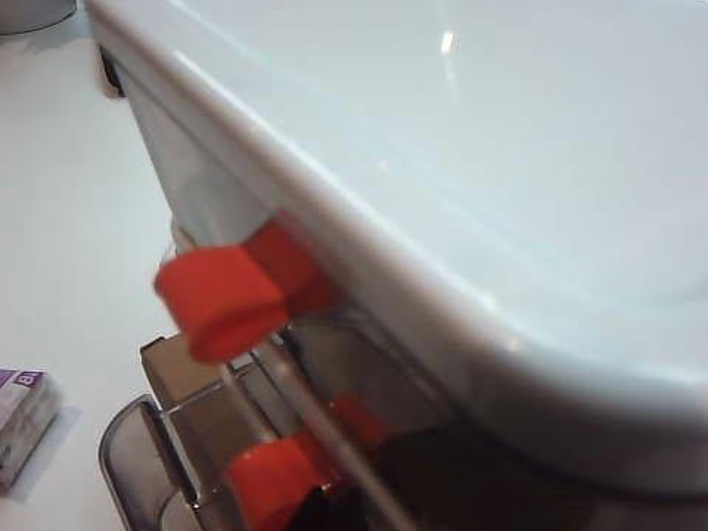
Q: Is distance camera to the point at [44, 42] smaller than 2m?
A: Yep
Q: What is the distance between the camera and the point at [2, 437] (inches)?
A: 13
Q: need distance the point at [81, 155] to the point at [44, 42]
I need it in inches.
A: 12
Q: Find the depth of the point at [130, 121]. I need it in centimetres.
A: 62
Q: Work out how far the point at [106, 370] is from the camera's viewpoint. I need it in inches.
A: 15
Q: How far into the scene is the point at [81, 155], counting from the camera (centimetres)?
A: 58
